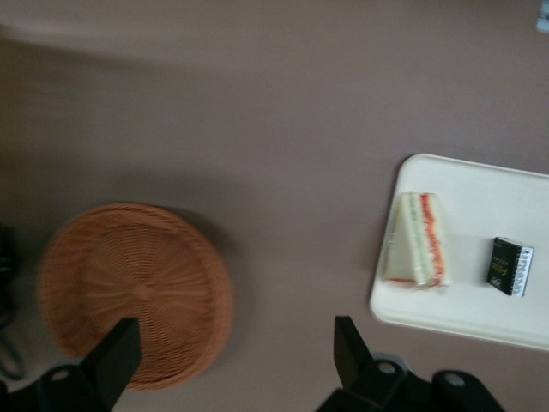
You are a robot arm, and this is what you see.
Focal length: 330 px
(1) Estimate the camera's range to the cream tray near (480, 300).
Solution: 51.5cm.
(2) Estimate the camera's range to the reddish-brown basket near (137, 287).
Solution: 53.1cm.
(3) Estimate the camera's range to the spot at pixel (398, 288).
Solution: 51.9cm.
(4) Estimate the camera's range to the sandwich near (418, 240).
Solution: 44.0cm.
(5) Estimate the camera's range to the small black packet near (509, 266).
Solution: 46.0cm.
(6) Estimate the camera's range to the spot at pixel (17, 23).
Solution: 49.9cm.
